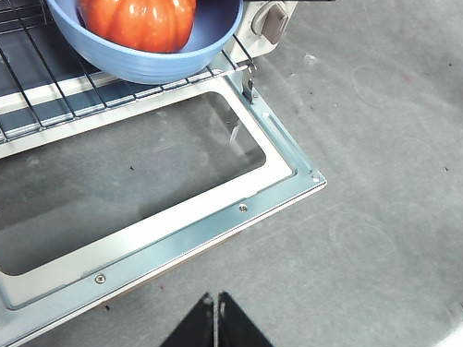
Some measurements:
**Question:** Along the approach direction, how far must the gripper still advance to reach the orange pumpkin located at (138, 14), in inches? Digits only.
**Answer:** 7.7

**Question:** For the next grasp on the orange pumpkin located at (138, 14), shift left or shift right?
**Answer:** left

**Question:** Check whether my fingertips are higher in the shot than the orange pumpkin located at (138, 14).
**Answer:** no

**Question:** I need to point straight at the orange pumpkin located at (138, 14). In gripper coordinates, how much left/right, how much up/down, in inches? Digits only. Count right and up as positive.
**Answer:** -2.1, 3.6

